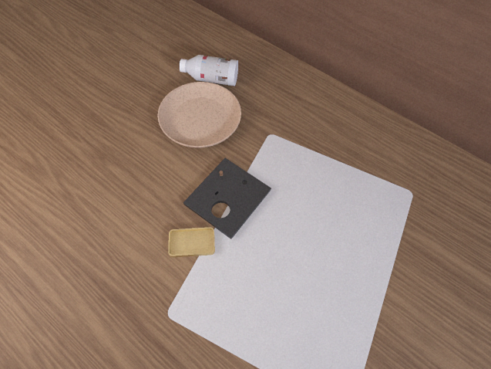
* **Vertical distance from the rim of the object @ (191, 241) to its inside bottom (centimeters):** 0.8
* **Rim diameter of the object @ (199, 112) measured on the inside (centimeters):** 18.1
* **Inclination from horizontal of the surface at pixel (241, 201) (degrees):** 0
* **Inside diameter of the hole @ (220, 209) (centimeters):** 3.7
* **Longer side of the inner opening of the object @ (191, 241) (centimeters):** 8.0
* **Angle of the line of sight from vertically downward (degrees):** 28
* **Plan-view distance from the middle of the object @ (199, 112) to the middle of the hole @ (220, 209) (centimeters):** 23.7
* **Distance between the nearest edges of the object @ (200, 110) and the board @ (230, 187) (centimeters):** 3.4
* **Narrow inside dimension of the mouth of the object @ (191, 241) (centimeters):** 4.6
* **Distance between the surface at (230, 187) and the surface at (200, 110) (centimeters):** 21.7
